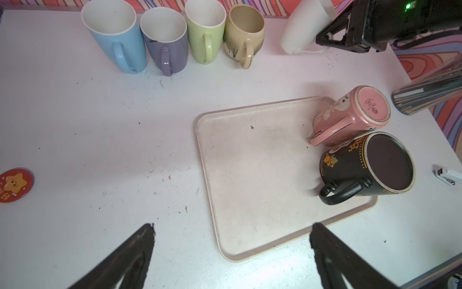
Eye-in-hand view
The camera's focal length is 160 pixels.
**Moving the center of a region of interest from the pink mug at (358, 113) over to the tan mug at (247, 24), is the horizontal move to the right or left?**
left

**Suppose the picture is rotated 360 degrees. Which side of the gripper would the tan mug at (247, 24) then be on, left or right?**
right

**Which gripper side, right or left, should face away from the white mug at (315, 13) for a sideways push, as the camera sees it?**
left

